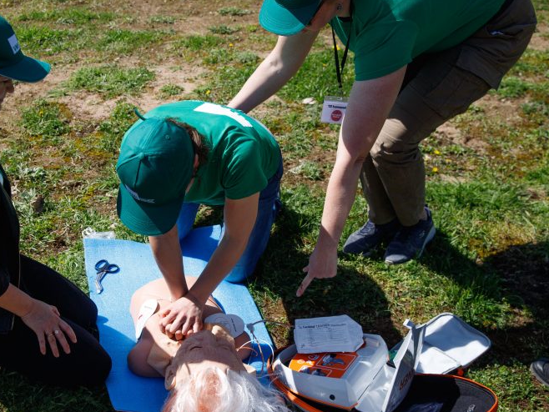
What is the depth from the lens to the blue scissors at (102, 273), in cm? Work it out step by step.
Opposite edges: (100, 259), (100, 293)
Real size across the line of sight ~ 21.8 cm
Size in pixels = 293 - 259 = 34 px
Focal length ~ 580 px
Distance = focal length * real size / size in pixels = 580 * 21.8 / 34 = 371.9 cm
